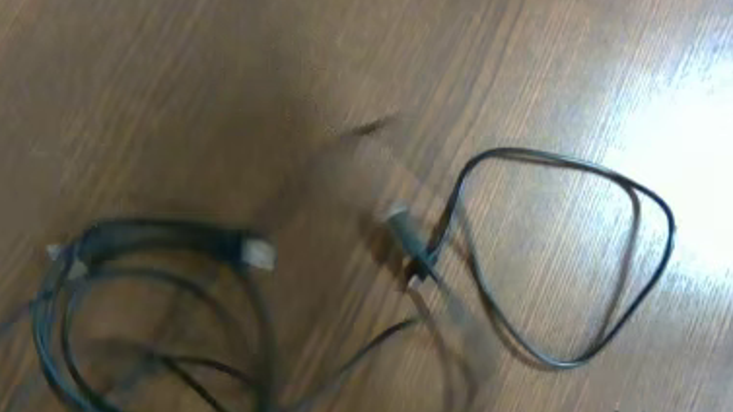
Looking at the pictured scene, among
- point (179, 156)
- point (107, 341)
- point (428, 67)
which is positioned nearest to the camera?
point (107, 341)

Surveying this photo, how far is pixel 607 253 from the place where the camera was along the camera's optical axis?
14.42 inches

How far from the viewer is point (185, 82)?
1.212 ft

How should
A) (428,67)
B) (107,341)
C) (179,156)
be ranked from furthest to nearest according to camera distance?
(428,67)
(179,156)
(107,341)

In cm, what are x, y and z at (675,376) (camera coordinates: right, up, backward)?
(17.2, -9.5, -35.4)

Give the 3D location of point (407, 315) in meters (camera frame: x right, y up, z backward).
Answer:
(0.022, -0.061, -0.349)

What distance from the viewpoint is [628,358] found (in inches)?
13.92

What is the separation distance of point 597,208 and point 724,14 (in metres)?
0.155

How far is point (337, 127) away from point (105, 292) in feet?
0.523

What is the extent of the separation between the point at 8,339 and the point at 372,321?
0.197 m

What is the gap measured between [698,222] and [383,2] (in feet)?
0.746

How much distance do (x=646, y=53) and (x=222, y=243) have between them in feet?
0.920

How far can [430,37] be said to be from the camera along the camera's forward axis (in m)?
0.388

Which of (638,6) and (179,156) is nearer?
(179,156)

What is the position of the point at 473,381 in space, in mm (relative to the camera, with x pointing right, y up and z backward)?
(58, -96, -344)

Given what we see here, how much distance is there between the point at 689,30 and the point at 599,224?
5.53 inches

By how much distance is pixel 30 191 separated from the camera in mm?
348

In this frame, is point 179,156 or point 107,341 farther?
point 179,156

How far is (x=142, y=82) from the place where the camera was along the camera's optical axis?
367mm

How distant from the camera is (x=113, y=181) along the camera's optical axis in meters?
0.353

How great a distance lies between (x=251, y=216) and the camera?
0.354 m

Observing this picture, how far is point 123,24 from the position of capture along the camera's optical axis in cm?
37.5
